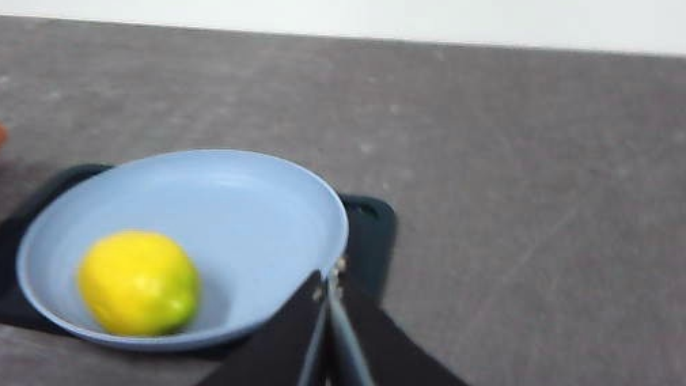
Query: Would taping a card over the left half of the image leave the lemon mostly uncovered?
Result: No
Query: Which way should the camera pan to bring the lemon to the middle of the frame: left or right?
Result: Left
